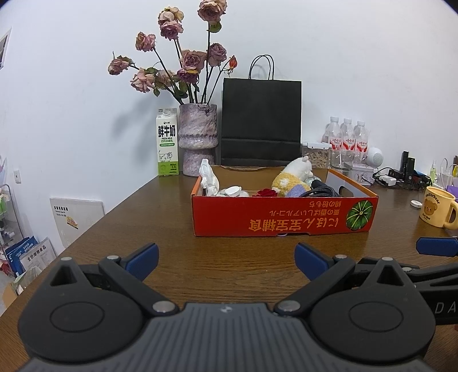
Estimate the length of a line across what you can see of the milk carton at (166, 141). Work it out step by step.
True size ≈ 7.2 cm
Edges: (156, 142), (177, 141)
Apparent size = √((177 - 156)² + (142 - 141)²) = 21 px
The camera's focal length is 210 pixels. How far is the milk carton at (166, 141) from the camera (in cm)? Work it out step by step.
Distance = focal length × true size / apparent size = 210 × 7.2 / 21 = 72.0 cm
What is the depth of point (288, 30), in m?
0.616
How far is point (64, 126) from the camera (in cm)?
78.9
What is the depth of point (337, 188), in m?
0.473
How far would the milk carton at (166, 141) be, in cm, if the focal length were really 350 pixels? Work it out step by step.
Distance = focal length × true size / apparent size = 350 × 7.2 / 21 = 120.0 cm
